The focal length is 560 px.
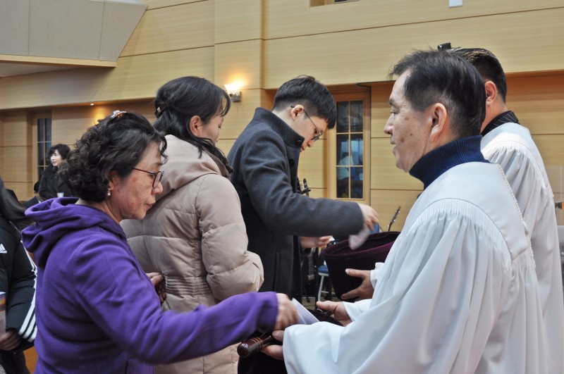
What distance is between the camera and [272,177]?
2043mm

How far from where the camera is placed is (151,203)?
4.93 feet

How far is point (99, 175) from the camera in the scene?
1.36 m

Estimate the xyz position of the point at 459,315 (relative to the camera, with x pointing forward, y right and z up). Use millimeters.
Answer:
(1063, 337, -245)

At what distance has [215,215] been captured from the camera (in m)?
1.78

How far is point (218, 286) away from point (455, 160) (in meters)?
0.90

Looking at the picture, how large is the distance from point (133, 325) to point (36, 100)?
966cm

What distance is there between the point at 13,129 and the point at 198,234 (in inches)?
388

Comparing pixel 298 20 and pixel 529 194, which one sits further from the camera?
pixel 298 20

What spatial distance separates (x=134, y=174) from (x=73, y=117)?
29.2ft

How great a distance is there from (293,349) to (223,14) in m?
6.86

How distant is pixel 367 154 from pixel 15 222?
5.14 m

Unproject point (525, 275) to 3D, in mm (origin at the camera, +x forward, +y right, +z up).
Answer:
(1195, 520, -190)

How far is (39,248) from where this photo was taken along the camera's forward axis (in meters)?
1.31

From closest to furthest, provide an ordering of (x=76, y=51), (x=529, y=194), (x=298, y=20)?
(x=529, y=194) < (x=298, y=20) < (x=76, y=51)

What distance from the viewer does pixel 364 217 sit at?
192cm

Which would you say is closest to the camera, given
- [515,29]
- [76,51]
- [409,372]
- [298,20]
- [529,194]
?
[409,372]

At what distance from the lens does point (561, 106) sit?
5836 millimetres

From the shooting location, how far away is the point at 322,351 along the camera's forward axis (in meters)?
1.22

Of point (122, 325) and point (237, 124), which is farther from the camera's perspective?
point (237, 124)

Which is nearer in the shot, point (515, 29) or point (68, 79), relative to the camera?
point (515, 29)

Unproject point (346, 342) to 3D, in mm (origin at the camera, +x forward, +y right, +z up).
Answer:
(1174, 135, -327)

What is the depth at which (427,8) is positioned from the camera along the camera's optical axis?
6.23 meters
